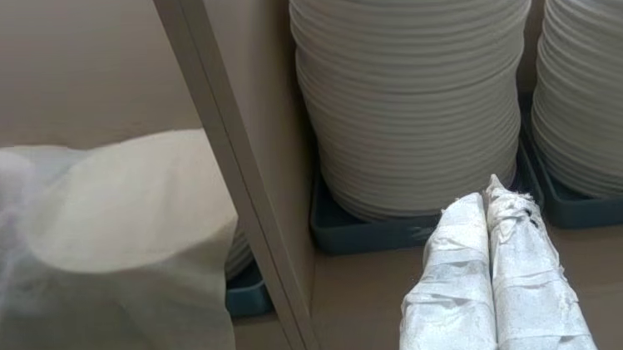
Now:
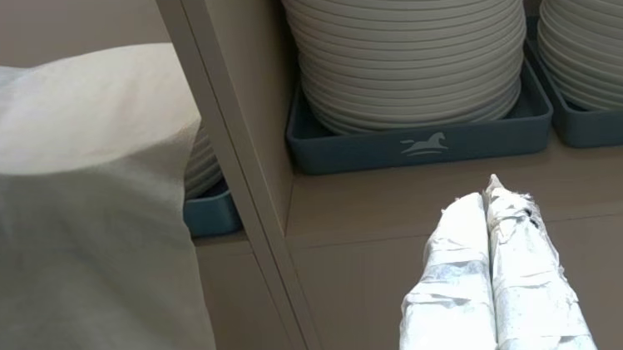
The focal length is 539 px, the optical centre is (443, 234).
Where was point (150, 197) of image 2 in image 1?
[196, 288]
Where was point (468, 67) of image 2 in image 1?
[469, 166]
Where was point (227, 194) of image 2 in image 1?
[260, 279]
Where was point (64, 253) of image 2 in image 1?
[122, 333]
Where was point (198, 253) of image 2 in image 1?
[236, 331]
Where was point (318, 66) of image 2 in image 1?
[337, 162]
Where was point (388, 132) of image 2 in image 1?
[399, 220]
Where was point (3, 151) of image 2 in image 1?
[69, 245]
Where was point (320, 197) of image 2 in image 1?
[340, 277]
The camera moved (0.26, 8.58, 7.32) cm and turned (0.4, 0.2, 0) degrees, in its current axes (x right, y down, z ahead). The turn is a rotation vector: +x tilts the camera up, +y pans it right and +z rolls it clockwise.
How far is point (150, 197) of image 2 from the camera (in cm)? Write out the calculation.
Same point in image 1: (196, 288)
Lens distortion: small
With the camera's turn undone = (196, 288) rotated by (-0.4, -0.2, 0) degrees = (194, 292)
Parallax in y = 292 − 197 = 95 px
Pixels from centre = 292 − 234 = 58 px
Depth = (focal length × move down − pixels from centre × move ahead) ÷ parallax = (539 × 8.58 − 58 × 7.32) ÷ 95 = (4624.62 − 424.56) ÷ 95 = 4200.06 ÷ 95 = 44.2 cm
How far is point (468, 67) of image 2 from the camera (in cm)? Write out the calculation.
Same point in image 1: (469, 166)
Lens distortion: small
With the camera's turn undone = (469, 166) rotated by (-0.4, -0.2, 0) degrees = (467, 170)
Parallax in y = 170 − 67 = 103 px
Pixels from centre = 170 − 234 = -64 px
Depth = (focal length × move down − pixels from centre × move ahead) ÷ parallax = (539 × 8.58 − (-64) × 7.32) ÷ 103 = (4624.62 − (-468.48)) ÷ 103 = 5093.1 ÷ 103 = 49.4 cm
